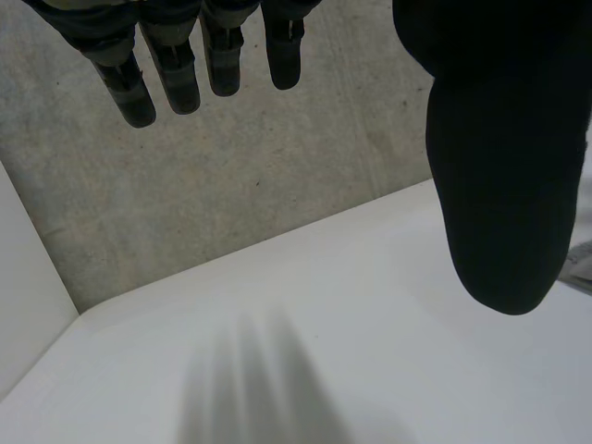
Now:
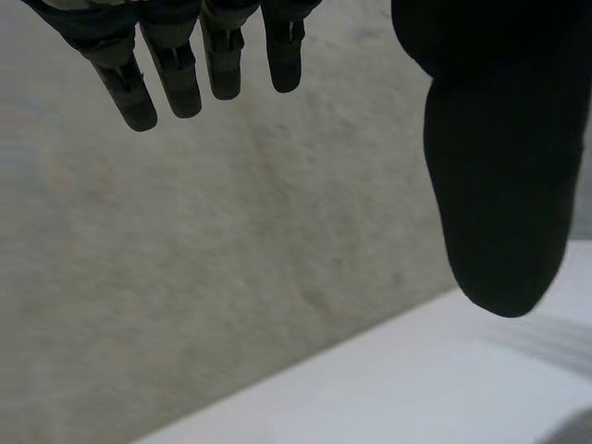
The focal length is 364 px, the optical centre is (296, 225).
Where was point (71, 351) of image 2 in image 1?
[150, 172]
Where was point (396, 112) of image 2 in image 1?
out of view
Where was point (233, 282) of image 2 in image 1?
[300, 117]
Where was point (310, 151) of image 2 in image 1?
out of view
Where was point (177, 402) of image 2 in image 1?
[246, 230]
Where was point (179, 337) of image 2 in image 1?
[248, 167]
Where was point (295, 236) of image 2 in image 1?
[363, 73]
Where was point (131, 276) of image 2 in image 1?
[202, 102]
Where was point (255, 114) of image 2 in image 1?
out of view
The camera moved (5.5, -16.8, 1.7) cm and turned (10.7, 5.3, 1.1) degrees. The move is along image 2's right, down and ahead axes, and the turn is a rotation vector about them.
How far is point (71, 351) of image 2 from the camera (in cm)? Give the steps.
In image 1: (150, 172)
Lens distortion: small
With the camera's turn undone = (150, 172) rotated by (-10.7, -5.3, -1.1) degrees = (110, 243)
Shift in y = 243 − 351 = -108 px
Pixels from centre = 243 − 225 = 18 px
Depth = (focal length × move down − pixels from centre × move ahead) ÷ shift = (364 × (-16.8) − 18 × 1.7) ÷ (-108) = (-6115.2 − 30.6) ÷ (-108) = -6145.8 ÷ (-108) = 56.9 cm
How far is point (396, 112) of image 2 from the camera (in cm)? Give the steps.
In image 1: out of view, so can't triangulate
Depth by eye ≈ 74.6 cm
